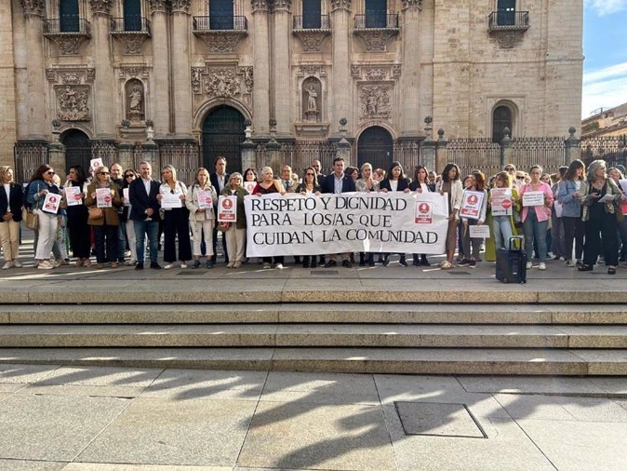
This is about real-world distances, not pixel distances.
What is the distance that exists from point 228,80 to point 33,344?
2309 centimetres

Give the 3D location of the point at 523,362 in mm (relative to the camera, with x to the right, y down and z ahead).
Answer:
(2553, 1545, 5560)

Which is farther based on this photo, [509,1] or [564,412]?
[509,1]

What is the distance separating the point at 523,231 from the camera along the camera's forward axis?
31.2ft

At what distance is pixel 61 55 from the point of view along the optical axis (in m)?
26.6

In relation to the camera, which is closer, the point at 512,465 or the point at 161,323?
the point at 512,465

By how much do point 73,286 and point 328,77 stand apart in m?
21.8

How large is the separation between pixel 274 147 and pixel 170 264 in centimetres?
1427

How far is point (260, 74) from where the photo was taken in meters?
26.1

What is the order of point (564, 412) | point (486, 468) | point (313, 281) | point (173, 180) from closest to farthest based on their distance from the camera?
1. point (486, 468)
2. point (564, 412)
3. point (313, 281)
4. point (173, 180)

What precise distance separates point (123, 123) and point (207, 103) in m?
4.85

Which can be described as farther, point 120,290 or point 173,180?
point 173,180

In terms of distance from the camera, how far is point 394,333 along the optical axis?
6054mm

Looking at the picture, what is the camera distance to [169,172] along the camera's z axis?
31.1 feet

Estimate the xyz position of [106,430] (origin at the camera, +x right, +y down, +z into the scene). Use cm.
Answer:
(-189, 178, 417)

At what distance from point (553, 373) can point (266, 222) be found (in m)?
5.93

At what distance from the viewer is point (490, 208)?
9451 millimetres

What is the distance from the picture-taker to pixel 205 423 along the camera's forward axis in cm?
432

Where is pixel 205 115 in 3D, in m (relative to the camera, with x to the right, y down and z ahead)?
(-6.46, -7.13, 27.22)

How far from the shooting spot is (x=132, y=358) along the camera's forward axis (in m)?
5.81

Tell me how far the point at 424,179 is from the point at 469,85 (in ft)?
61.4

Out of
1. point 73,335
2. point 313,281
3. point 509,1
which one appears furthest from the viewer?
point 509,1

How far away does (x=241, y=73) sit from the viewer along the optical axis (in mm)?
26673
